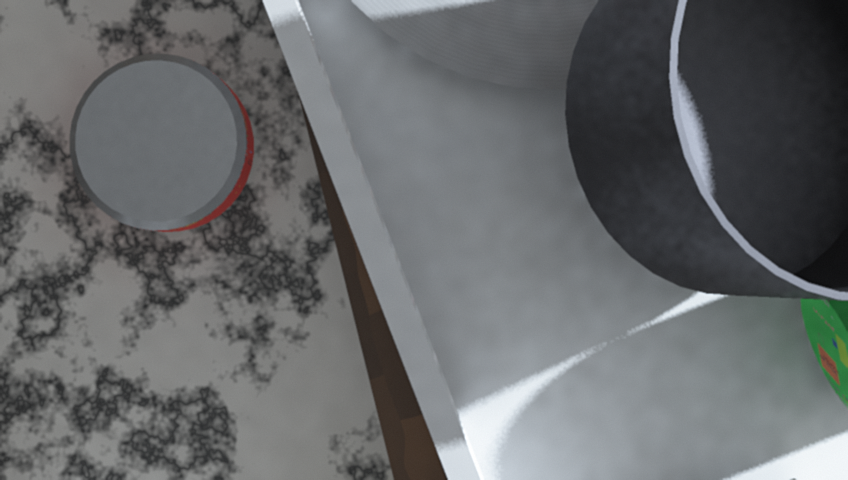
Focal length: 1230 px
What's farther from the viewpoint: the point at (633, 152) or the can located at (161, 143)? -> can located at (161, 143)
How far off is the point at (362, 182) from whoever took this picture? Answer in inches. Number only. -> 21.4
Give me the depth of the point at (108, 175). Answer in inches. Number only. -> 23.0
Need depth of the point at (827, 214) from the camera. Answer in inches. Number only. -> 22.9
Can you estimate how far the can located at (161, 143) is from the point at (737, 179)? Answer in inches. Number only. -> 10.6
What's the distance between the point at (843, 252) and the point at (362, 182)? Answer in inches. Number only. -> 8.8
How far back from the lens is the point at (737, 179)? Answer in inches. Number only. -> 22.3
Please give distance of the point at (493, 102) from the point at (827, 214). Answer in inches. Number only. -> 6.7
